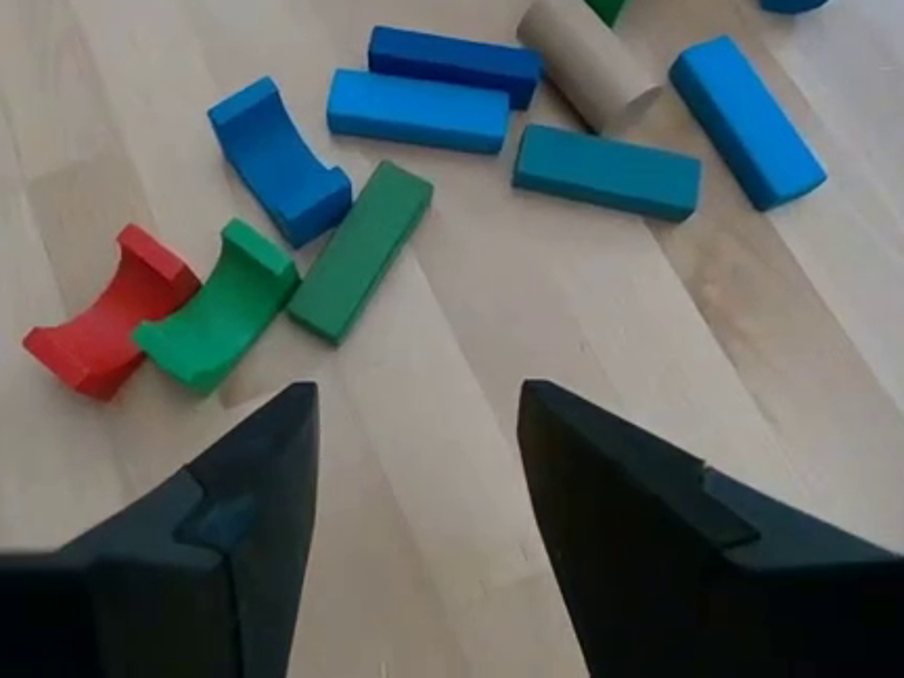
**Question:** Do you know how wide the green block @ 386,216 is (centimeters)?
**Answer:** 2.4 centimeters.

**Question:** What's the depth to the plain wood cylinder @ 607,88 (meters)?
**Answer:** 0.275 meters.

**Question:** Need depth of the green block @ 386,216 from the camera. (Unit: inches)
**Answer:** 10.7 inches.

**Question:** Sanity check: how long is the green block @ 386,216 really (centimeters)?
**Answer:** 7.5 centimeters.

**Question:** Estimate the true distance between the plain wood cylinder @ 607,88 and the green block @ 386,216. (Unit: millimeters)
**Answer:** 105 millimeters.

